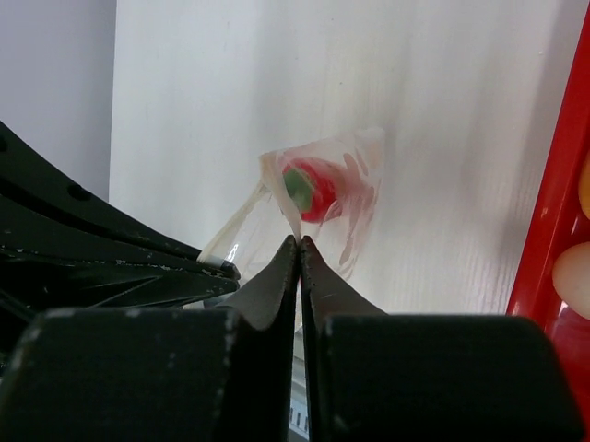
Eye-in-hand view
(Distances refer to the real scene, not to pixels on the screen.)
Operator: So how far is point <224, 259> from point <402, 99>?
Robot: 238 millimetres.
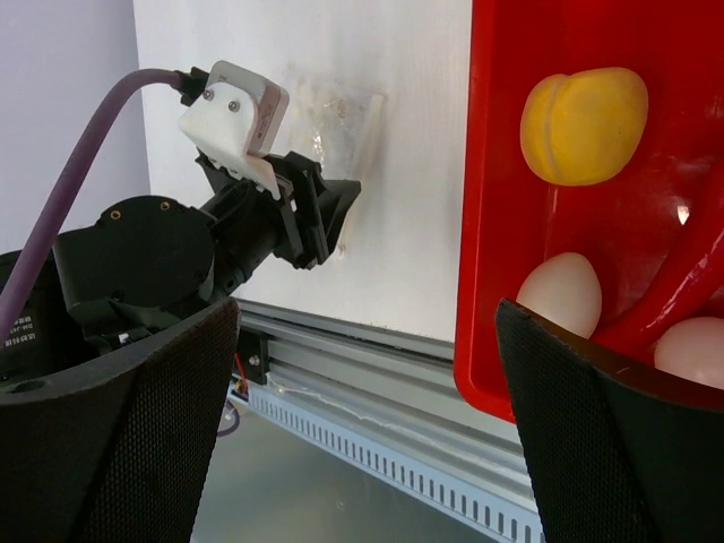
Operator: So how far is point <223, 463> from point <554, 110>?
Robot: 674 millimetres.
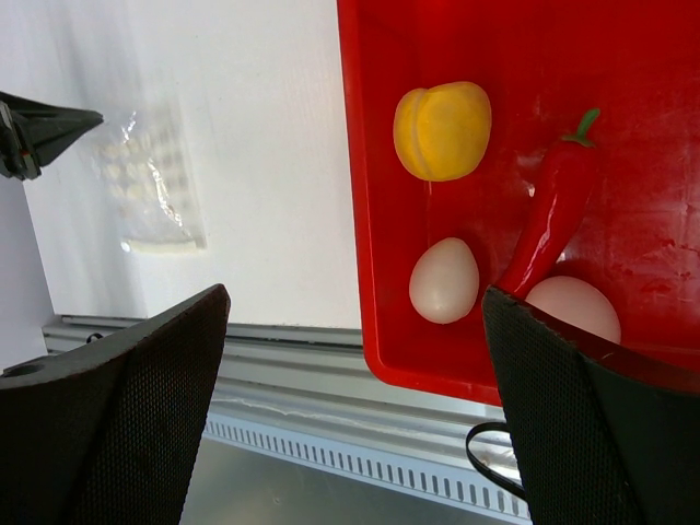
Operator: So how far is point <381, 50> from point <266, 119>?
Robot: 150 millimetres.
